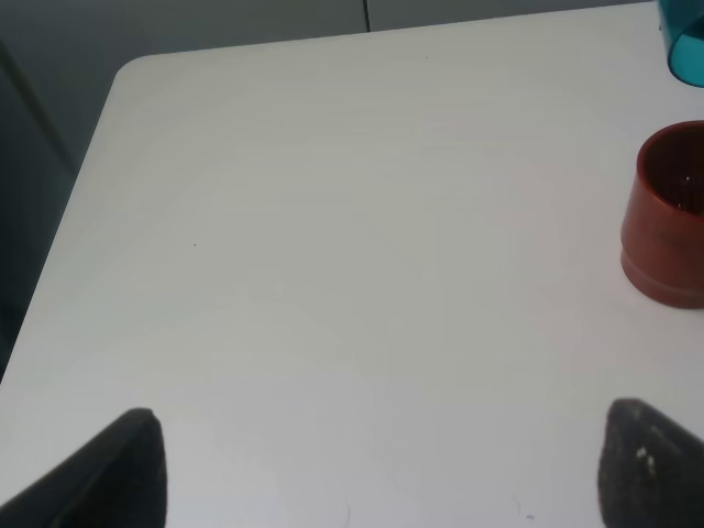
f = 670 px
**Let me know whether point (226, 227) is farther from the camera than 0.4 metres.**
Yes.

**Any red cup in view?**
Yes.

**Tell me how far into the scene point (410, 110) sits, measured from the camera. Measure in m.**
0.581 metres.

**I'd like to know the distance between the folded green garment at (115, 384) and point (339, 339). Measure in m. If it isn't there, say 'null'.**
null

